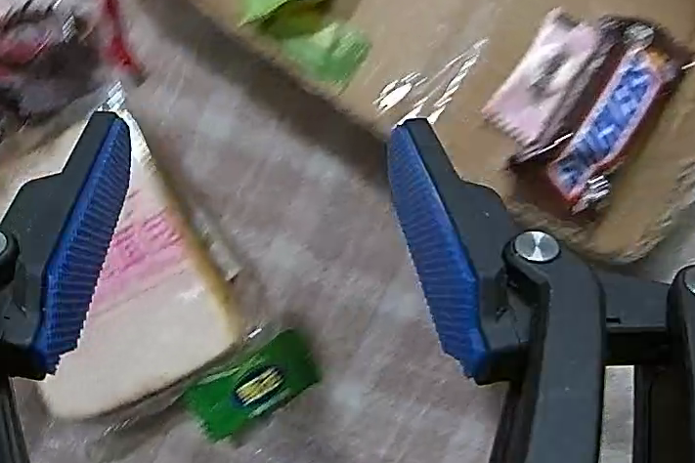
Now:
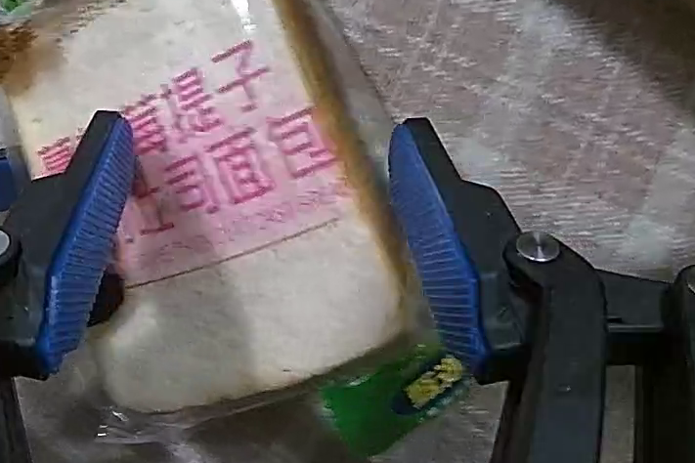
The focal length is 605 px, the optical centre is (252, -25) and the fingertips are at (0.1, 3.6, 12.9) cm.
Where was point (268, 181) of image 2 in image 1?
[140, 254]
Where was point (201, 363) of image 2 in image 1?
[106, 378]
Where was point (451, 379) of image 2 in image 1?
[273, 385]
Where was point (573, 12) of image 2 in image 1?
[343, 161]
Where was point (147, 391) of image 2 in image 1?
[71, 402]
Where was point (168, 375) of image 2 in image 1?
[84, 388]
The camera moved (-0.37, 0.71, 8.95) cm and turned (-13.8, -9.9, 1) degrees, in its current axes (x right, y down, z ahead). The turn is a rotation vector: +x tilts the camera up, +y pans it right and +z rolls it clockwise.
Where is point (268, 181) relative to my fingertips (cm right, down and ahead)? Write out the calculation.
Match in image 1: (140, 254)
Lens distortion: too large to triangulate
Estimated depth: about 11.0 cm
Right of the camera: about 0.3 cm
Down from the camera: about 3.9 cm
Offset = (right, down, depth) - fingertips = (0.3, 3.9, 11.0) - (0.1, 3.6, 12.9) = (0.2, 0.3, -1.9) cm
Between the fingers? yes
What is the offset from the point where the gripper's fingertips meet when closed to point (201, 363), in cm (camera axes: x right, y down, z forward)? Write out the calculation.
Match in image 1: (106, 378)
Lens distortion: too large to triangulate
Estimated depth: about 11.0 cm
Right of the camera: about -1.1 cm
Down from the camera: about 8.3 cm
Offset = (right, down, depth) - fingertips = (-1.1, 8.3, 11.0) - (0.1, 3.6, 12.9) = (-1.2, 4.7, -1.9) cm
Between the fingers? no
